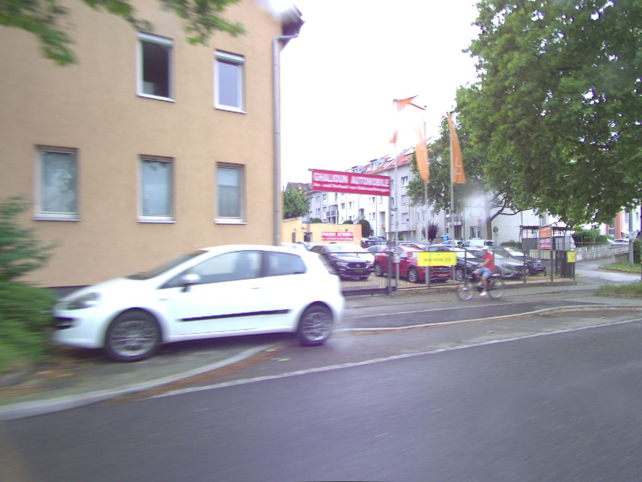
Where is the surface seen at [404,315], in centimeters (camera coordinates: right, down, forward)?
(186, 158, 864)

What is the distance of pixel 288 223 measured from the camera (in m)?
33.5

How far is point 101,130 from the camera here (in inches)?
385

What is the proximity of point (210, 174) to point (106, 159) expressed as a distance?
93.8 inches

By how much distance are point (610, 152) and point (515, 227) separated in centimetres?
3917

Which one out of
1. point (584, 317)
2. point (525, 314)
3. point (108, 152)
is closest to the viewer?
point (584, 317)

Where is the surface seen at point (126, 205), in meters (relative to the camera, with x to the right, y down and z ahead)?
(-4.74, -0.82, 10.01)

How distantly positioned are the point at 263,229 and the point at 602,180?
1191 cm

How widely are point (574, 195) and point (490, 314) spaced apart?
315 inches

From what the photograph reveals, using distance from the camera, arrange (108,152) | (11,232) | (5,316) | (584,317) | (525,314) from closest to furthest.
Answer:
(5,316)
(11,232)
(584,317)
(525,314)
(108,152)

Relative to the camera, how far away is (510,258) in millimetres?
16777

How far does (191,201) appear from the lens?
10710 millimetres

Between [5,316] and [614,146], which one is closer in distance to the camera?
[5,316]

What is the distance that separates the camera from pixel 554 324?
731cm

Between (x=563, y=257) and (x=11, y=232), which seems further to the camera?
(x=563, y=257)

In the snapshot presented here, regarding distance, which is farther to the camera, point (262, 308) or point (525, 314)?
point (525, 314)

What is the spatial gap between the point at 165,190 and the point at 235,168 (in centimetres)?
196

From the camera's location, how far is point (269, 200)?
11647mm

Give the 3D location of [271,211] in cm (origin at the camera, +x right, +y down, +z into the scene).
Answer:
(-143, -81, 1166)

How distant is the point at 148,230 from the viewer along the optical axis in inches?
403

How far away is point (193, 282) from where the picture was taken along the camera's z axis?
5.38m

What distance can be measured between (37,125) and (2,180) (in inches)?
53.6

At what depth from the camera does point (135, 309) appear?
16.8 ft
